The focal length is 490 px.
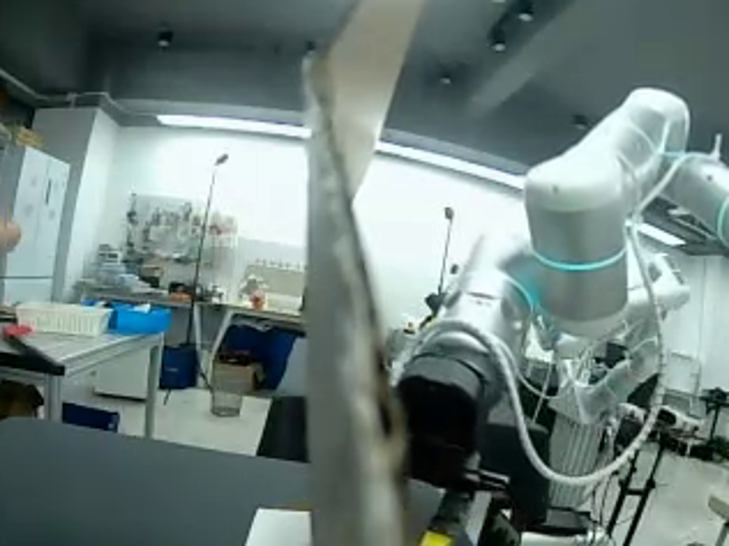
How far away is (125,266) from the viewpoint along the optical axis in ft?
14.322

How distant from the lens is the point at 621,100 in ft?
12.350

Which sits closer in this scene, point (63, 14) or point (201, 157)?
point (63, 14)

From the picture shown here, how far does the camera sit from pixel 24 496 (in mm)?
390

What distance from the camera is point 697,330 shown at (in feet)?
15.183

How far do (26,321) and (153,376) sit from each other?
0.721 meters

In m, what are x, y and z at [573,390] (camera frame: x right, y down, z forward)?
(0.858, 0.439, 1.813)

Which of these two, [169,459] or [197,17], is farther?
[197,17]

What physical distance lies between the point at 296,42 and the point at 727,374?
5.508 m

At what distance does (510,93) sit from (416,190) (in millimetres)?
1525

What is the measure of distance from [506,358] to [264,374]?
3.811 meters

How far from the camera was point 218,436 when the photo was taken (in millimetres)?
2792

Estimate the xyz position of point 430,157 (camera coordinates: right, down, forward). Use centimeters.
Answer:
(67.2, -119.6, 486.3)

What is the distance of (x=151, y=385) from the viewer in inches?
80.97

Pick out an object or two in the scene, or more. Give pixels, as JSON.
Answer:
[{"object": "lid", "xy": [349, 510]}]

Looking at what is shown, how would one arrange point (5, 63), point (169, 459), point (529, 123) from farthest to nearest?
point (529, 123) > point (5, 63) > point (169, 459)

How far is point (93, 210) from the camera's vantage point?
417.8 cm

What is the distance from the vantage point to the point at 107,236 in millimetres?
4419
